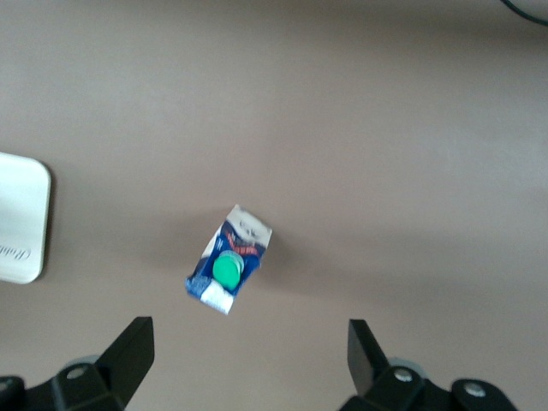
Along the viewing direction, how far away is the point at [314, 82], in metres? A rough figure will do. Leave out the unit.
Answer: 0.51
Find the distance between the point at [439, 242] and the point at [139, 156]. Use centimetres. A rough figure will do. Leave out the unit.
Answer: 51
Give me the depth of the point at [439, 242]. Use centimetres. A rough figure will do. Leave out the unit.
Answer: 54
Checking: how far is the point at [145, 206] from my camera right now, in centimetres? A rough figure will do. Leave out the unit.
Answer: 56
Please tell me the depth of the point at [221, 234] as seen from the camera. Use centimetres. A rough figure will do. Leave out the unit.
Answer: 39
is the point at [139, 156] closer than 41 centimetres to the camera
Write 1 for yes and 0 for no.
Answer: 0
